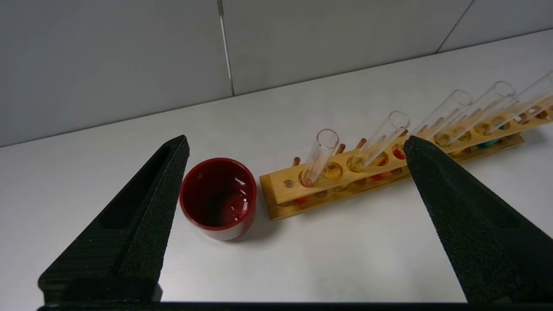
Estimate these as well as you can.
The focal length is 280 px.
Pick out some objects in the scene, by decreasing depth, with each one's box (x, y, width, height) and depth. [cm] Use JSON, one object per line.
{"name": "red cup", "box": [180, 158, 77, 83], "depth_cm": 36.8}
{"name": "clear glass test tube", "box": [480, 71, 73, 64], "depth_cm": 31.6}
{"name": "wooden test tube rack", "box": [260, 117, 293, 103], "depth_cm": 29.9}
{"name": "clear glass test tube", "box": [434, 81, 82, 66], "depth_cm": 25.3}
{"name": "clear glass test tube", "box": [413, 89, 60, 51], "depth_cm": 24.0}
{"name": "clear glass test tube", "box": [347, 111, 63, 61], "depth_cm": 23.5}

